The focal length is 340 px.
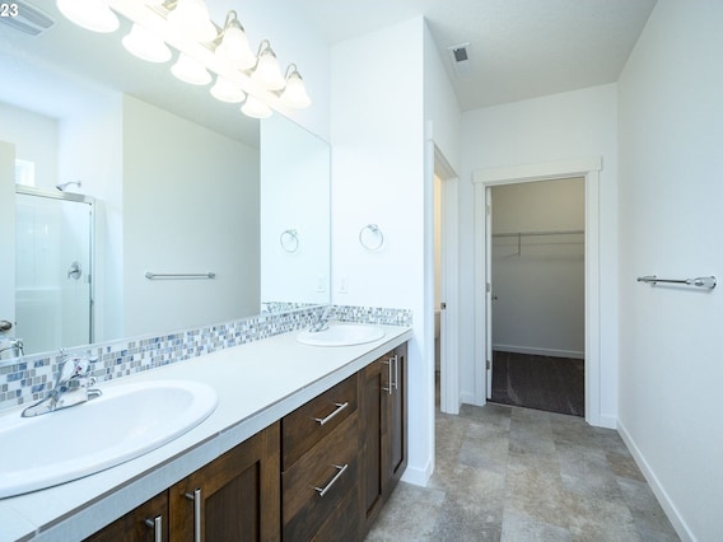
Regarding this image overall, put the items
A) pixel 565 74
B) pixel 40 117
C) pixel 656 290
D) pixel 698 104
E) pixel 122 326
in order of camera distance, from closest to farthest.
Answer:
pixel 40 117, pixel 122 326, pixel 698 104, pixel 656 290, pixel 565 74

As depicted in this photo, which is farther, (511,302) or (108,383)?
(511,302)

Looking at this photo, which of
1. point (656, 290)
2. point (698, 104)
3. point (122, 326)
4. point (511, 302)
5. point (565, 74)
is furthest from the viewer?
point (511, 302)

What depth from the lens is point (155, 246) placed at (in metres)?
1.29

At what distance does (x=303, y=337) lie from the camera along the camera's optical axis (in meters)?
1.67

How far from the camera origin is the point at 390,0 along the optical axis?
1792 mm

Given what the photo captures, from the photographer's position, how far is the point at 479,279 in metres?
2.92

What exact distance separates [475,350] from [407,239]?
5.10ft

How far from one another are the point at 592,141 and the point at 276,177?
246 cm

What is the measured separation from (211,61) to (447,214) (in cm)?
203

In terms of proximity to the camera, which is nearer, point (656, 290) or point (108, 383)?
point (108, 383)

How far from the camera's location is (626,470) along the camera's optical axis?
1.99 meters

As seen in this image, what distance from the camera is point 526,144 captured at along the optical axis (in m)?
2.83

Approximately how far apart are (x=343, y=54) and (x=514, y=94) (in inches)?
59.6

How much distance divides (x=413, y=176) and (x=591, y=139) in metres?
1.75

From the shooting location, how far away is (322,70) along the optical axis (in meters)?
2.11

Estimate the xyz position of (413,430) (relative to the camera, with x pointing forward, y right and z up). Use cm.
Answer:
(192, 30, -92)

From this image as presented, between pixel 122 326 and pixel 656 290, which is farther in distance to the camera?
pixel 656 290

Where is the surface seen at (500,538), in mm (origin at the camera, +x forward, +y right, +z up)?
(1500, 631, -1210)

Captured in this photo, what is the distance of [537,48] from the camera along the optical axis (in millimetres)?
2175

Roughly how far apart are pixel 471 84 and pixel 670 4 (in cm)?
120

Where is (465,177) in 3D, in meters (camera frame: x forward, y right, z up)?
(3.02, 0.94, 0.85)

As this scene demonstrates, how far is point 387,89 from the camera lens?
199 cm
